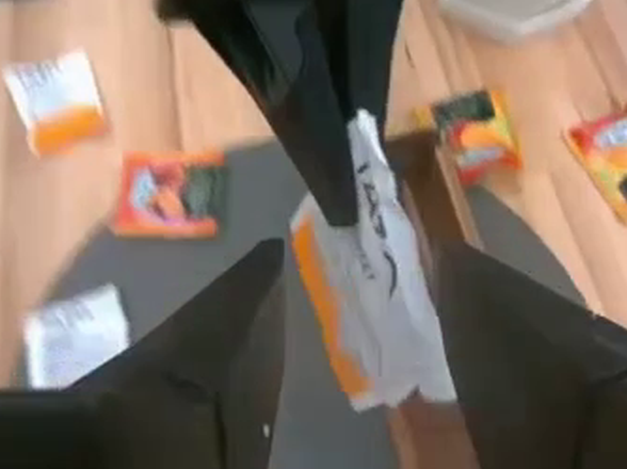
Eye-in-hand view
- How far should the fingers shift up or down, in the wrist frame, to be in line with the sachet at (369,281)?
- Down: 2.3 centimetres.
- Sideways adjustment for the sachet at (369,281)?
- Right: 0.4 centimetres.
